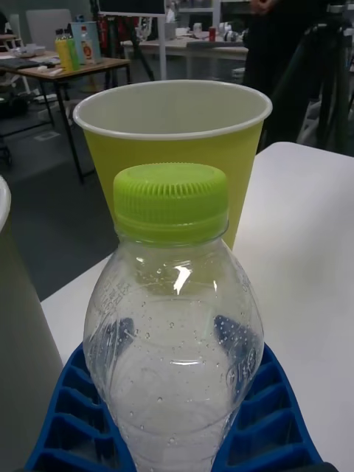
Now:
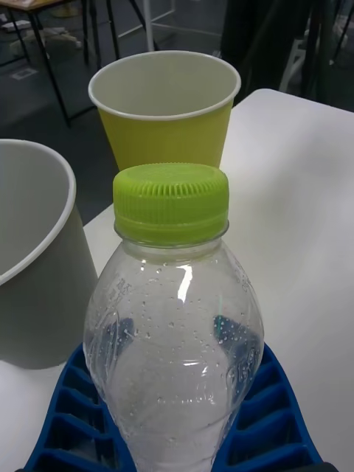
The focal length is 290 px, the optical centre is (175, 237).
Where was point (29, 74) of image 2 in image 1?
[52, 137]
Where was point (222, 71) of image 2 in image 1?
[244, 98]
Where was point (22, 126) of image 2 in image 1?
[36, 181]
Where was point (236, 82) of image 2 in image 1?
[265, 106]
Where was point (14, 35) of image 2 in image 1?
[43, 105]
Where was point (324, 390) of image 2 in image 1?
out of view
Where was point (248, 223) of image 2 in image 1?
[278, 290]
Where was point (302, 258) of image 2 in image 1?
out of view
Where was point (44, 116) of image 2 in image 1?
[59, 172]
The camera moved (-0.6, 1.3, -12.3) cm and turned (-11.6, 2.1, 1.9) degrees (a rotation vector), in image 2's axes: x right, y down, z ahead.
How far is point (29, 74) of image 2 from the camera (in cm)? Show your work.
In image 1: (52, 137)
Lens distortion: small
Without the rotation = (52, 137) rotated by (11.6, -2.1, -1.9) degrees = (22, 68)
Parallax in x = 22 - 29 = -7 px, too small to triangulate
Estimated depth ≈ 270.1 cm
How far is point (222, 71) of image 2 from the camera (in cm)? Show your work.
In image 1: (244, 98)
Lens distortion: small
Without the rotation = (244, 98) rotated by (11.6, -2.1, -1.9) degrees = (235, 16)
Parallax in y = 16 - 71 = -55 px
Pixels from centre = 16 - 237 = -221 px
Depth = (focal length * move down - pixels from centre * move ahead) / parallax = (290 * 1.3 - (-221) * (-12.3)) / (-55) = (377 - 2718.3) / (-55) = -2341.3 / (-55) = 42.6 cm
